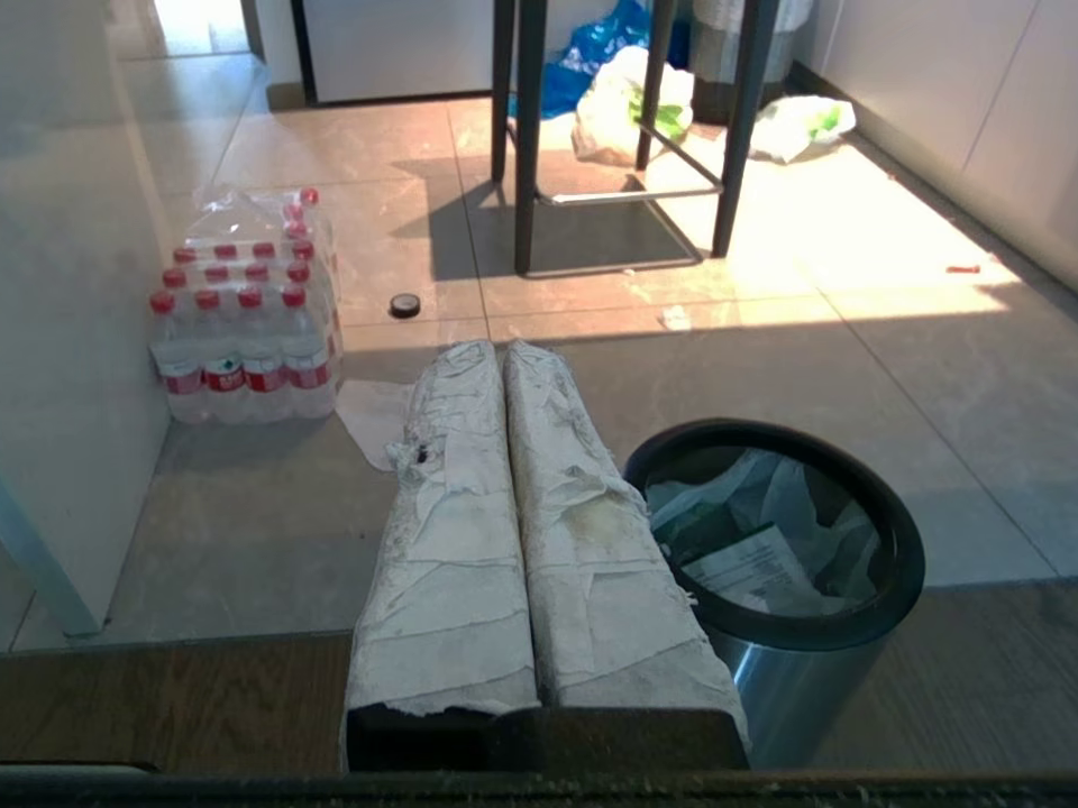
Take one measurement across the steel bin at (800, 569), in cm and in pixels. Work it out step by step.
Actual size: about 21.3 cm
Endpoints: (733, 419), (853, 688)
Size in pixels = sqrt((853 - 733)^2 + (688 - 419)^2) = 295 px
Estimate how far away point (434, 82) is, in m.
2.211
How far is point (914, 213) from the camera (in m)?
1.549
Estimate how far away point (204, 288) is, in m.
1.037
